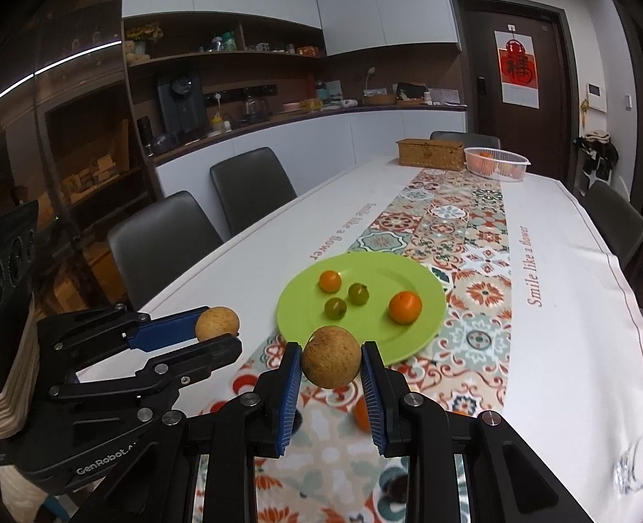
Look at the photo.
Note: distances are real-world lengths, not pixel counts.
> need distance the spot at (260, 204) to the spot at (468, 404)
Approx. 1.099m
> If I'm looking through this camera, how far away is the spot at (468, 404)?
Approx. 0.201m
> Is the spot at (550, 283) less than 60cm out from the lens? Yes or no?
Yes
